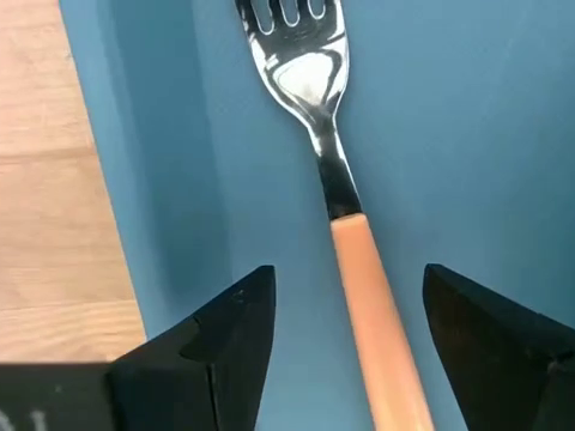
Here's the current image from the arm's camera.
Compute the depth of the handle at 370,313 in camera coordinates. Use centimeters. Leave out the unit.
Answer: 10.4
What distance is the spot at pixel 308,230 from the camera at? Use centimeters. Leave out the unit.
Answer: 11.6
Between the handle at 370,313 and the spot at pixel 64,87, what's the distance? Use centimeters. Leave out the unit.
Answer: 10.2
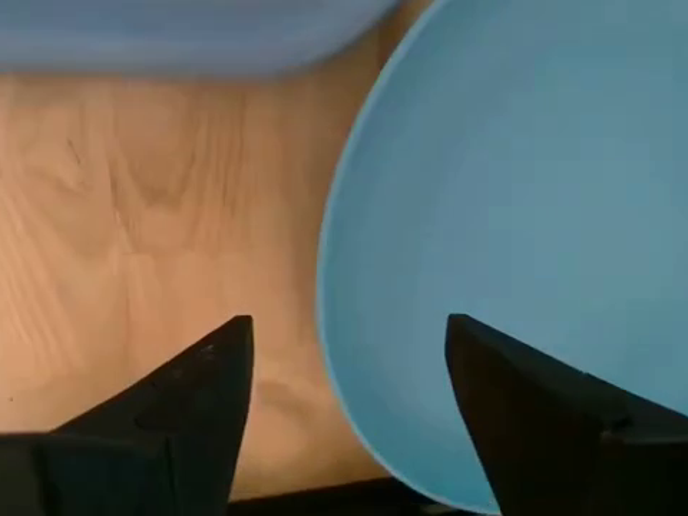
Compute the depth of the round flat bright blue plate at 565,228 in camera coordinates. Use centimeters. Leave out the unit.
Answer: 20.8
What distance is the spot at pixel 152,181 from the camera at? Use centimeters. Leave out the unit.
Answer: 15.4
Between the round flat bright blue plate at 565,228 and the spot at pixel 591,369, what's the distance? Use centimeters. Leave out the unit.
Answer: 8.1
